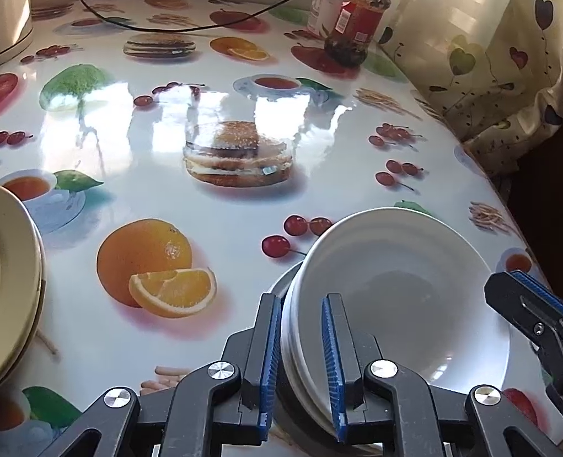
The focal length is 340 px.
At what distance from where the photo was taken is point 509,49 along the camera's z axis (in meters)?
0.51

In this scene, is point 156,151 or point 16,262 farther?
point 156,151

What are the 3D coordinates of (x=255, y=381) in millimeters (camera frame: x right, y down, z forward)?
(-7, 38, 77)

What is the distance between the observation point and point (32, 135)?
0.24 meters

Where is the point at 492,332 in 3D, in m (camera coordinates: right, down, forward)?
(0.105, 0.054, 0.141)

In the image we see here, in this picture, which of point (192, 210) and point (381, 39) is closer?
point (192, 210)

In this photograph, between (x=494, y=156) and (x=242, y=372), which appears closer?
(x=242, y=372)

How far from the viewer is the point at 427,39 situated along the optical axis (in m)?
0.51

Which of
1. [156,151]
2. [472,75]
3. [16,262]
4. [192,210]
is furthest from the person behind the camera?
[472,75]

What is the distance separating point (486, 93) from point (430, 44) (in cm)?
14.7

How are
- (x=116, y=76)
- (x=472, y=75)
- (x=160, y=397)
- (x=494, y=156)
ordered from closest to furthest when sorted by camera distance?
(x=160, y=397), (x=116, y=76), (x=472, y=75), (x=494, y=156)

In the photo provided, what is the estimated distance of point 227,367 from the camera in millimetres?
83

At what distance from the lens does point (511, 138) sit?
0.52 m

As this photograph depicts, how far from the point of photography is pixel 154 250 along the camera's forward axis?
0.21 m

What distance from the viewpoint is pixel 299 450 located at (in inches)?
6.47

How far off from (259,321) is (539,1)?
70.5 cm

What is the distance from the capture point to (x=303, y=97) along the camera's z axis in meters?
0.36

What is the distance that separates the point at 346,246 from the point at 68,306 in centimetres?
16.8

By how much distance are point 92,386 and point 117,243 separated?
0.315 ft

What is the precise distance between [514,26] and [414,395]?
29.65 inches

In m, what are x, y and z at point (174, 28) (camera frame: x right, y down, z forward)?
(-0.156, -0.283, 0.406)

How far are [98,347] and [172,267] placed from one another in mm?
72

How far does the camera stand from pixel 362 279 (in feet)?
0.51
